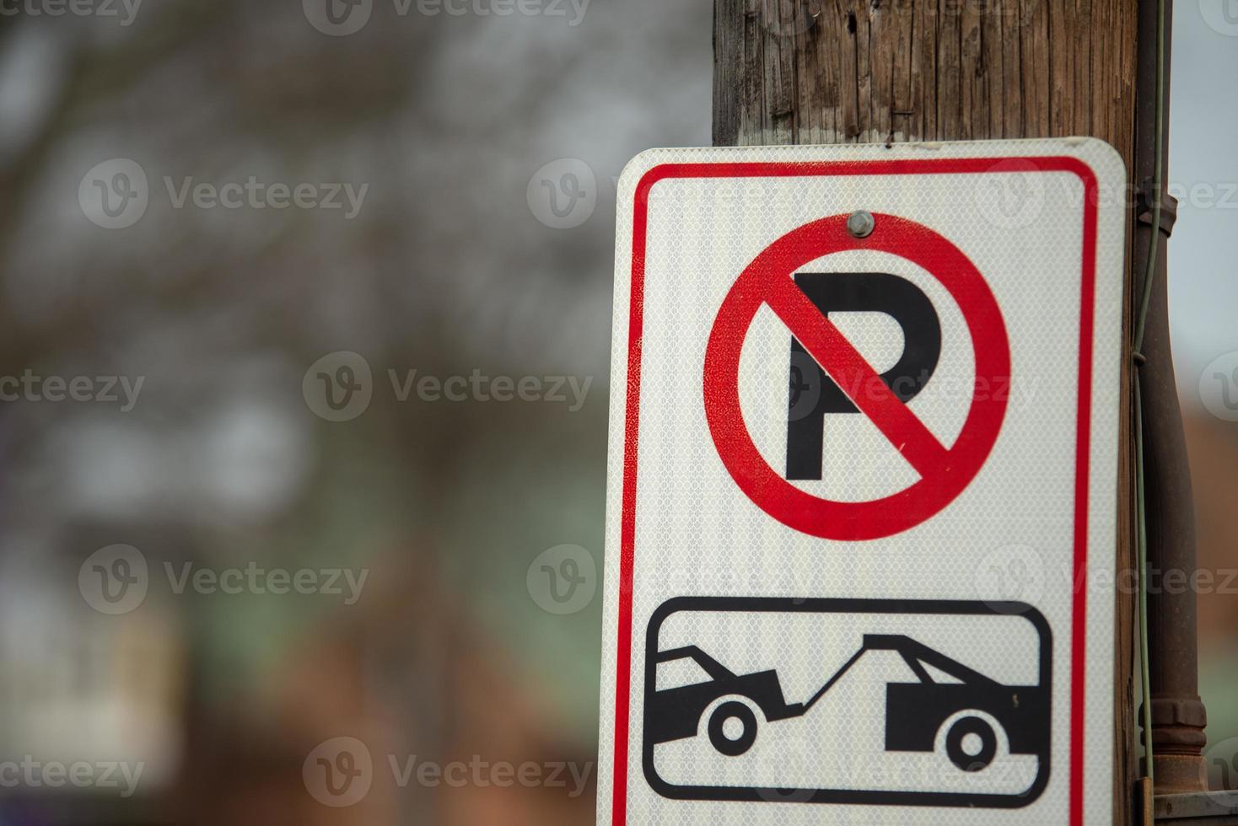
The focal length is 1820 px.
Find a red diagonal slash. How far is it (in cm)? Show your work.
Position in the image: (856, 376)
Edge pixels: (767, 280), (939, 470)
Size in the image = √((939 - 767)² + (470 - 280)²) = 256 px
Actual size ≈ 15.6 cm
Depth = focal length · actual size / size in the image = 1820 · 15.6 / 256 = 110.9 cm
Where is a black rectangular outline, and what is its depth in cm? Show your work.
Position in the image: (846, 608)
Edge pixels: (645, 689), (1050, 700)
Size in the image = √((1050 - 645)² + (700 - 689)²) = 405 px
Actual size ≈ 23.9 cm
Depth = focal length · actual size / size in the image = 1820 · 23.9 / 405 = 107.4 cm
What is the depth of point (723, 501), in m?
1.105
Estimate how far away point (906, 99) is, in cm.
116.1
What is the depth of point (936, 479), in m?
1.086
